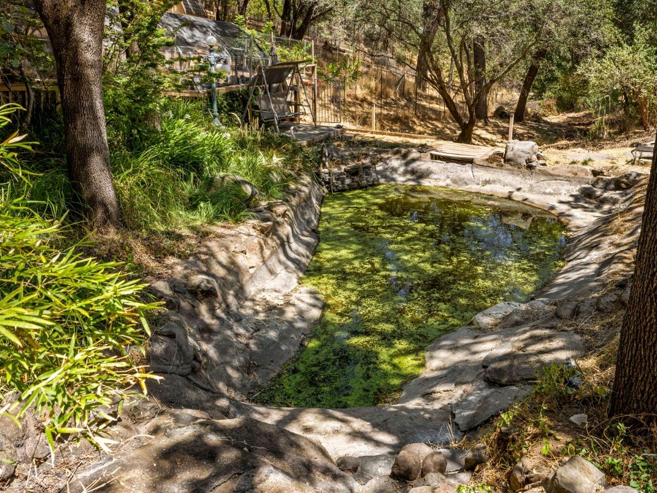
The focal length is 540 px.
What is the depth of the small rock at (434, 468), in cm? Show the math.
Edges: (434, 450), (434, 487)
Physical size ≈ 20.0 cm
Size in pixels = 487 − 450 = 37 px
Depth = focal length × physical size / size in pixels = 540 × 20.0 / 37 = 291.9 cm
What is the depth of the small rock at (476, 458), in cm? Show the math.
Edges: (464, 466), (487, 452)
Physical size ≈ 14.9 cm
Size in pixels = √((487 − 464)² + (466 − 452)²) = 27 px
Depth = focal length × physical size / size in pixels = 540 × 14.9 / 27 = 298.0 cm
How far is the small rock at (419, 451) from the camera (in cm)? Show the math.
Edges: (400, 450), (433, 451)
Physical size ≈ 18.8 cm
Size in pixels = √((433 − 400)² + (451 − 450)²) = 33 px
Depth = focal length × physical size / size in pixels = 540 × 18.8 / 33 = 307.6 cm
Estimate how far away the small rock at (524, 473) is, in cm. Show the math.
Edges: (532, 462), (509, 489)
Physical size ≈ 16.5 cm
Size in pixels = √((532 − 509)² + (489 − 462)²) = 35 px
Depth = focal length × physical size / size in pixels = 540 × 16.5 / 35 = 254.6 cm
